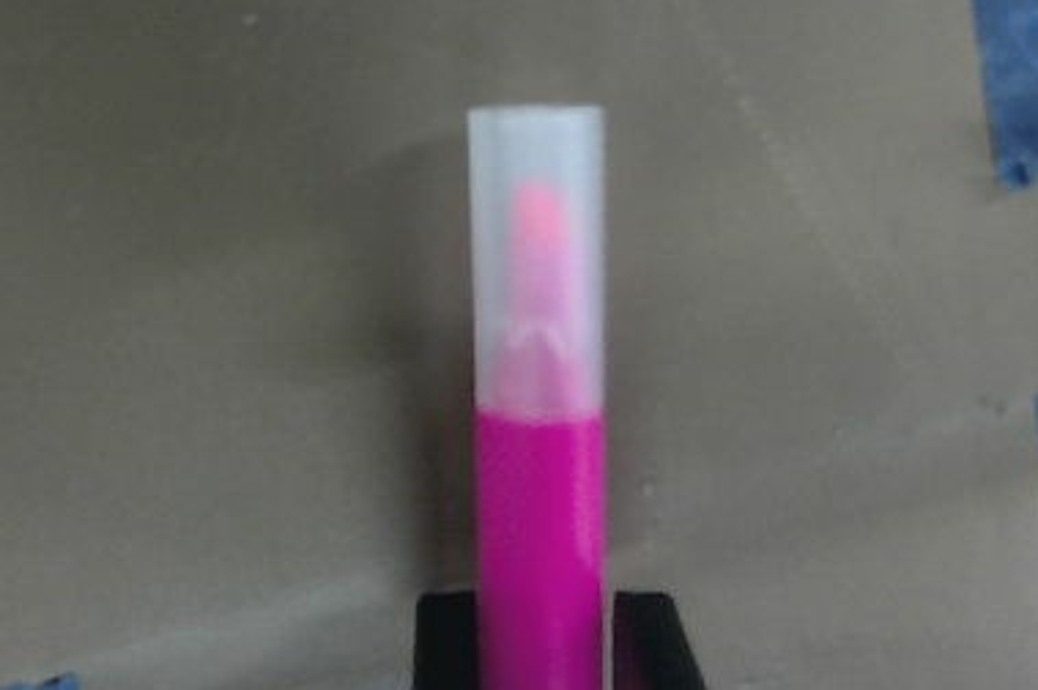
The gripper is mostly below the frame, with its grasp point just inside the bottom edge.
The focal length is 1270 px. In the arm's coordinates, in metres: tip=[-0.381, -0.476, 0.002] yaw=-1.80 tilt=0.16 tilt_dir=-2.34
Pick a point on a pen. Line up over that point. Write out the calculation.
Pen: at (538, 516)
Where the gripper would land: (543, 669)
Error right in the image ≈ -0.003 m
Error up in the image ≈ 0.024 m
Image right, in the arm's axes = (cos(yaw), sin(yaw)) = (cos(-1.80), sin(-1.80)) = (-0.227, -0.974)
Image up, in the arm's axes = (-sin(yaw), cos(yaw)) = (0.974, -0.227)
Move = error right × image right + error up × image up = -0.003 × (-0.227, -0.974) + 0.024 × (0.974, -0.227) = (0.024, -0.003) m
New position = tip + move = (-0.381, -0.476) + (0.024, -0.003) = (-0.357, -0.479) m
Distance to move = √(0.024² + (-0.003)²) = 0.024 m
Already lined up (within 0.02 m)? 0.024 ≥ 0.02, so no
